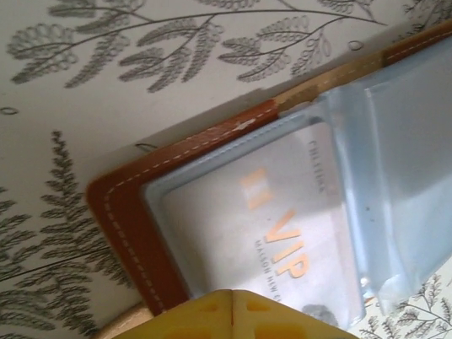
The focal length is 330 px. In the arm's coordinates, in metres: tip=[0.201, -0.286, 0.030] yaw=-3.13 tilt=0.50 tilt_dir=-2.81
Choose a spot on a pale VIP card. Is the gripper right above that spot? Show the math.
Pale VIP card: at (259, 226)
Spot straight below the gripper: (218, 289)
Gap right in the image ≈ 0.014 m
Gap up in the image ≈ 0.019 m
Image right, in the arm's axes = (cos(yaw), sin(yaw)) = (cos(-3.13), sin(-3.13)) = (-1.000, -0.012)
Image up, in the arm's axes = (-sin(yaw), cos(yaw)) = (0.012, -1.000)
Move = gap right * image right + gap up * image up = 0.014 * (-1.000, -0.012) + 0.019 * (0.012, -1.000) = (-0.014, -0.019) m
New position = tip + move = (0.201, -0.286) + (-0.014, -0.019) = (0.187, -0.305) m
Length of the move = sqrt((-0.014)^2 + (-0.019)^2) = 0.024 m
Lined up (within 0.02 m)? 0.024 >= 0.02, so no
